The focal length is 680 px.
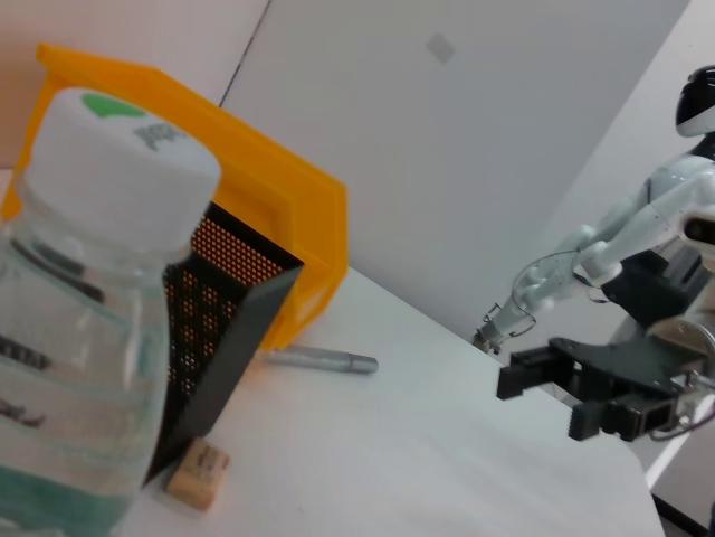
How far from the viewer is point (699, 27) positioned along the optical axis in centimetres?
219.1

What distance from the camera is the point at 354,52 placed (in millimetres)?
775

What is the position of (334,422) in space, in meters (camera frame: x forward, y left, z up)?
(0.446, 0.010, -0.099)

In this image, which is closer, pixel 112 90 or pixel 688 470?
pixel 112 90

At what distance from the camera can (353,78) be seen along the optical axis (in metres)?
0.782

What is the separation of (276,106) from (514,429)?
17.92 inches

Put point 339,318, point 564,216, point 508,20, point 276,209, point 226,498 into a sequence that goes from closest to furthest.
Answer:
point 226,498, point 276,209, point 339,318, point 508,20, point 564,216

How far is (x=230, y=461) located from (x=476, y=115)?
532mm

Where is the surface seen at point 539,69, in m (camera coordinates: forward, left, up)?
(0.739, -0.203, 0.217)

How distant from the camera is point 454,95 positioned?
30.06 inches

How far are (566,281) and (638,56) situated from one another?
117.2 centimetres

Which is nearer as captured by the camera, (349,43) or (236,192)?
(236,192)

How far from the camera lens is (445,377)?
24.67 inches

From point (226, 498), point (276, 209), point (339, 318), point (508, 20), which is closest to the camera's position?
point (226, 498)

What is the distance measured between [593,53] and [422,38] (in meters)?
0.182

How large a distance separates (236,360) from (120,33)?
36.8 cm

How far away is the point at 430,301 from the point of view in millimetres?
821

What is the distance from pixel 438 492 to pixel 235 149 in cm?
29.3

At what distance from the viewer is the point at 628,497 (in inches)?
23.78

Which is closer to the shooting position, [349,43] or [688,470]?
[349,43]

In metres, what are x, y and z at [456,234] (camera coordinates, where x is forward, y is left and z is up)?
(0.798, -0.124, 0.043)

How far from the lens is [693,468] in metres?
2.698

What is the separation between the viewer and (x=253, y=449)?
37.3cm
